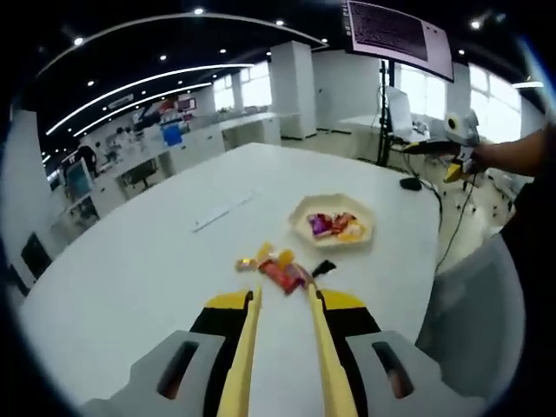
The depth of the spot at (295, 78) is 134 in.
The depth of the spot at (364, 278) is 12 in.
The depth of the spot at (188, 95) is 188 in.
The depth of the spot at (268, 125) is 116 in.
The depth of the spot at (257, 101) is 187 in.
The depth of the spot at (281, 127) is 169 in.
